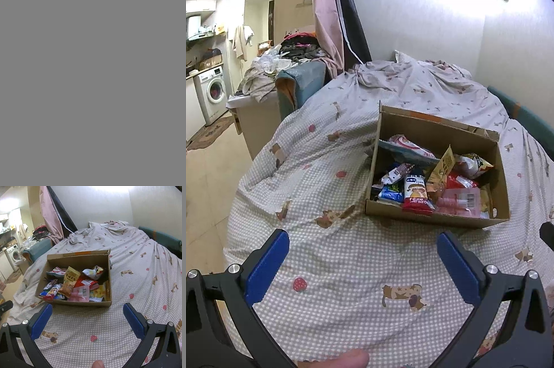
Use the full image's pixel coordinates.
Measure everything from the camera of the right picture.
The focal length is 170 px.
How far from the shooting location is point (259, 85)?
56.6cm

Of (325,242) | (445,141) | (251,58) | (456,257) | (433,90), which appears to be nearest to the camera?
(456,257)

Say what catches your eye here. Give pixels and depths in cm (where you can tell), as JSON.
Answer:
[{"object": "checked bedspread", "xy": [333, 175], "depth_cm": 38.2}, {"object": "cardboard box", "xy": [432, 217]}]

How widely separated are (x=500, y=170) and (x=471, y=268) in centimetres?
33.4

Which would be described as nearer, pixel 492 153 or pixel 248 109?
pixel 492 153

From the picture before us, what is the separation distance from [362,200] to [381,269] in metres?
0.141

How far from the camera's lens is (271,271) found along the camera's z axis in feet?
0.250

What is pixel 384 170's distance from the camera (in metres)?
0.338

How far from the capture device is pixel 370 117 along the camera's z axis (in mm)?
545

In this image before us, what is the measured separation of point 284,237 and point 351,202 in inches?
9.55

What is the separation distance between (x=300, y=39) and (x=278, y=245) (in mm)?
1105

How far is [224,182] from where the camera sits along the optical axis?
0.967 meters

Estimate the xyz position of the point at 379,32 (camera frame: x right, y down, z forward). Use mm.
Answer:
(103, -1343, 1108)

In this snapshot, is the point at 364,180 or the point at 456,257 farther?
the point at 364,180

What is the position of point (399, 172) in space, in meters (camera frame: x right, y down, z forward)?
(0.051, -0.019, 0.298)

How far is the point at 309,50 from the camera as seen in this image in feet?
2.245

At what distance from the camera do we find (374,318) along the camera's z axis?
0.631ft

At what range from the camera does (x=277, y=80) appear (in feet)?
1.199
